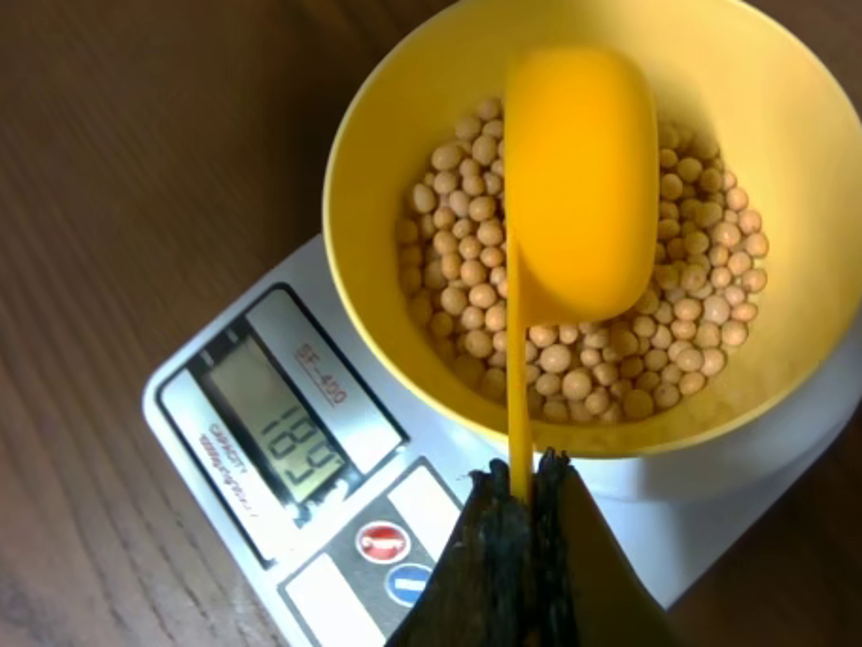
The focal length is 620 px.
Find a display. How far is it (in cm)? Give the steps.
Position in the image: (303, 458)
Endpoints: (251, 436), (299, 401)
Span in pixels = sqrt((299 - 251)^2 + (436 - 401)^2) = 59 px
Real span: about 1.8 cm
Depth = focal length * real span / span in pixels = 620 * 1.8 / 59 = 18.9 cm
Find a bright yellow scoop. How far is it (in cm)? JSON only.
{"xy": [581, 156], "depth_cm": 12.0}
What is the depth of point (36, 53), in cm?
26.1
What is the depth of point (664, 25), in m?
0.15
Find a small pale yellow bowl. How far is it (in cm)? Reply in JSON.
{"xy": [745, 86], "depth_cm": 15.3}
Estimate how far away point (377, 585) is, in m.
0.17
